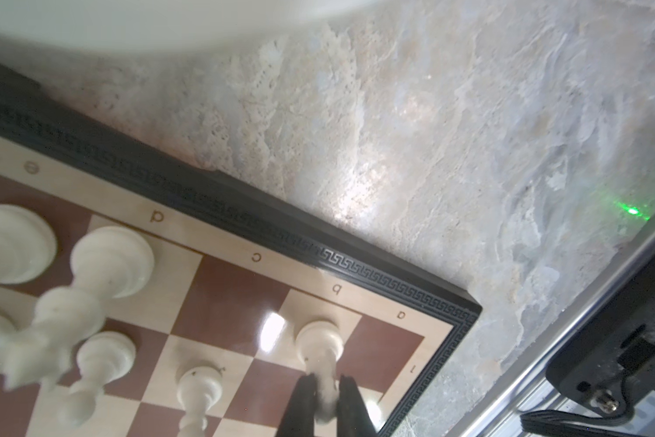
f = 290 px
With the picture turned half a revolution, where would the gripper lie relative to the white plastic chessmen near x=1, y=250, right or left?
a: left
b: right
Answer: a
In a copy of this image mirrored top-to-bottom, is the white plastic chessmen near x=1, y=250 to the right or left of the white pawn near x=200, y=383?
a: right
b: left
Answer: b
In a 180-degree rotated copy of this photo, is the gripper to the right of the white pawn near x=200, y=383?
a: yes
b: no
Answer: b
